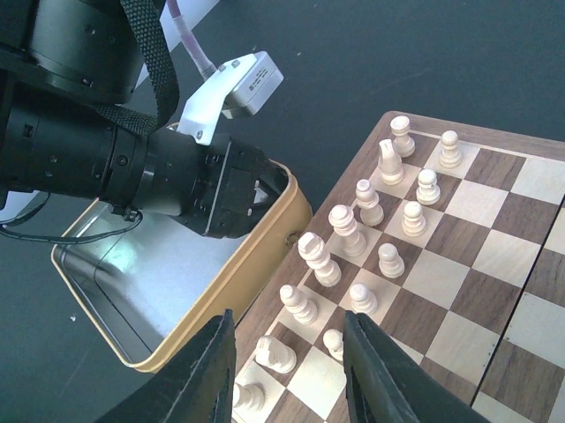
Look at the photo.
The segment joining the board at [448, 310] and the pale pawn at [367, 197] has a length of 8 centimetres.
